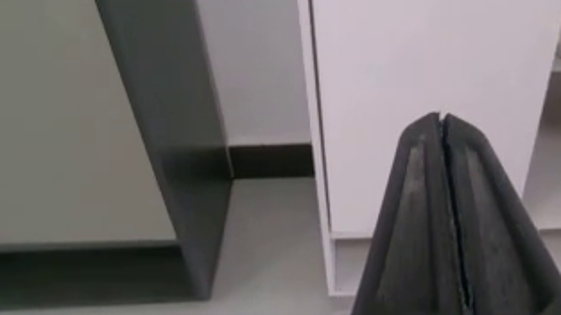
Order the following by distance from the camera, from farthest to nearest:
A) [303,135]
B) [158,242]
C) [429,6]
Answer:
[303,135] > [158,242] > [429,6]

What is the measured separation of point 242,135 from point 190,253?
276mm

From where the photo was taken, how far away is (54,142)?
2.300 ft

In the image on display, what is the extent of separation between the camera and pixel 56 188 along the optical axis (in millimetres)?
751

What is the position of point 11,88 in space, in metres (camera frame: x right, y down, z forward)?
(-0.263, -0.069, 0.656)

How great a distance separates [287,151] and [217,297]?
0.905ft

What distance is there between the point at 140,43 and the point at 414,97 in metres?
0.29

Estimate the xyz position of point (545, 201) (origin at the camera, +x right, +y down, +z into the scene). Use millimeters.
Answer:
(367, 61, 784)

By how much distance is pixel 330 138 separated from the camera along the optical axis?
0.67 metres

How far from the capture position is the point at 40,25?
601 mm

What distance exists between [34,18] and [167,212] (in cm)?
27.0

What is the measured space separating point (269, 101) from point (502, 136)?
0.43 meters

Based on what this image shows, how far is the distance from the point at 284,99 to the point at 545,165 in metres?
0.42

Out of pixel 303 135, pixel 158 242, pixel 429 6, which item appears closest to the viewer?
pixel 429 6

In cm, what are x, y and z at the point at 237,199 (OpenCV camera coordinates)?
(-6.9, 7.0, 103.0)

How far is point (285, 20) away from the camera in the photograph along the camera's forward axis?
0.88 m

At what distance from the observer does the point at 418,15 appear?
0.56m

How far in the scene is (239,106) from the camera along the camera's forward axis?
3.270 feet

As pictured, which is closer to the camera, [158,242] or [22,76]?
[22,76]

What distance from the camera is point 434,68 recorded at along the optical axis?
59.7 cm

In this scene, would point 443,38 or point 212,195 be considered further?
point 212,195

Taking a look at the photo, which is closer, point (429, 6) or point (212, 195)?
point (429, 6)

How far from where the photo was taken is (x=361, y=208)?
0.74 m
